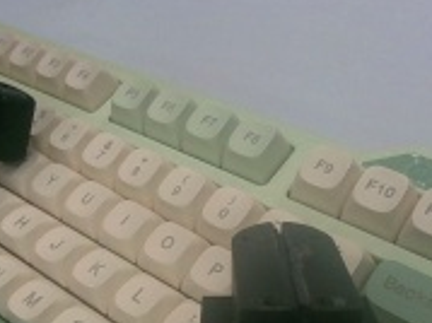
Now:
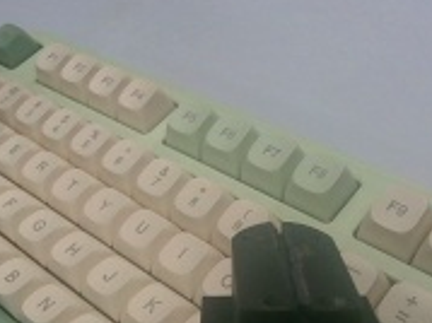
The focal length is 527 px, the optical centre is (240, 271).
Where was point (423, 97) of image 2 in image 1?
[364, 69]
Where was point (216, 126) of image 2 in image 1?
[156, 100]
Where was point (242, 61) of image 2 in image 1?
[192, 43]
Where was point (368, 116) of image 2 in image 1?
[311, 90]
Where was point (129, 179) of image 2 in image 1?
[74, 154]
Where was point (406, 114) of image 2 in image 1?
[348, 86]
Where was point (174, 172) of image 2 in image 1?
[117, 145]
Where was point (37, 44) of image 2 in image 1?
out of view
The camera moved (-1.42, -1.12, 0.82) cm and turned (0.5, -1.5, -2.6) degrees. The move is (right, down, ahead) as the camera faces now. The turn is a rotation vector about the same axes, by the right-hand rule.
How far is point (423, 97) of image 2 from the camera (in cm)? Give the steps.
Same point in image 1: (364, 69)
Lens distortion: small
With the camera's turn undone = (364, 69) rotated by (-0.5, 1.5, 2.6) degrees = (387, 79)
Disparity in x = 387 − 423 = -36 px
Pixels from centre = 387 − 240 = 147 px
Depth = (focal length × move right − pixels from centre × move ahead) ÷ disparity = (527 × (-1.42) − 147 × 0.82) ÷ (-36) = (-748.34 − 120.54) ÷ (-36) = -868.88 ÷ (-36) = 24.1 cm
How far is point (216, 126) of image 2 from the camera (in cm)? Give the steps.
Same point in image 1: (156, 100)
Lens distortion: small
With the camera's turn undone = (156, 100) rotated by (-0.5, 1.5, 2.6) degrees = (178, 102)
Disparity in x = 178 − 216 = -38 px
Pixels from centre = 178 − 240 = -62 px
Depth = (focal length × move right − pixels from centre × move ahead) ÷ disparity = (527 × (-1.42) − (-62) × 0.82) ÷ (-38) = (-748.34 − (-50.84)) ÷ (-38) = -697.5 ÷ (-38) = 18.4 cm
